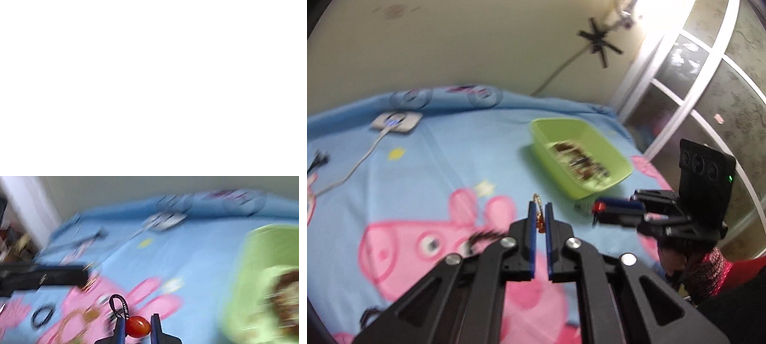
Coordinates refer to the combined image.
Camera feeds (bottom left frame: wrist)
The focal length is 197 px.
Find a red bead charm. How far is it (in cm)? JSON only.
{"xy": [137, 326], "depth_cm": 14.9}
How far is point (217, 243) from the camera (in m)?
0.300
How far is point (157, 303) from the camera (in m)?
0.251
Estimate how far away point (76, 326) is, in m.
0.276
